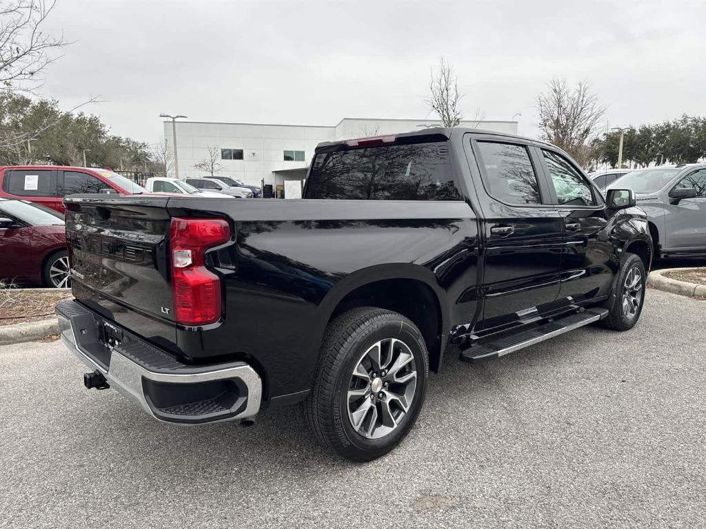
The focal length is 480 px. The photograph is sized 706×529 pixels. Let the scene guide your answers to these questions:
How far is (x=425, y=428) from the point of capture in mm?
3023

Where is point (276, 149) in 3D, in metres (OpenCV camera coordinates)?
(-8.45, -12.70, 52.72)

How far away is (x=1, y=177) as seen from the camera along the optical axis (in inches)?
343

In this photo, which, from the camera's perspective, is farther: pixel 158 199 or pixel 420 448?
pixel 420 448

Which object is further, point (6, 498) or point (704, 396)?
point (704, 396)

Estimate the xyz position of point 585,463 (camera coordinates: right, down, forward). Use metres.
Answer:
(1.26, 1.08, 2.60)

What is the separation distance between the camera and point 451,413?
10.5 ft

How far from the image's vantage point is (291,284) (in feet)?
7.29

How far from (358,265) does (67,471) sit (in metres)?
1.90

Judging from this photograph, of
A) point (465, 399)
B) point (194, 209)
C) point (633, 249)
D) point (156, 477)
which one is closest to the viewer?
point (194, 209)

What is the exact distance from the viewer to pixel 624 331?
16.3 ft

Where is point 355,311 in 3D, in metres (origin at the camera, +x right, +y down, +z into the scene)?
(0.01, 0.26, 2.61)

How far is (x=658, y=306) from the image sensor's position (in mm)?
5988

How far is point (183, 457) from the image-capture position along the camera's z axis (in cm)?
269

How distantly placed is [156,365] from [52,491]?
0.98 metres

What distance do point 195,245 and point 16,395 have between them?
2.54m

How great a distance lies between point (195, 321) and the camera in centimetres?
201

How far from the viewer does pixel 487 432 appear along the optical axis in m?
2.96

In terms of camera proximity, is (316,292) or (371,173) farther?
(371,173)

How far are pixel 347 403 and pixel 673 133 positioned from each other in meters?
52.6

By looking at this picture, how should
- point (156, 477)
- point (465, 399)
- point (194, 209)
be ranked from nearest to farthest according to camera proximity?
point (194, 209)
point (156, 477)
point (465, 399)

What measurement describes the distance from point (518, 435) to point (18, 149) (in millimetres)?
8051

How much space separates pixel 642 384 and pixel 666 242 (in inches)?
206
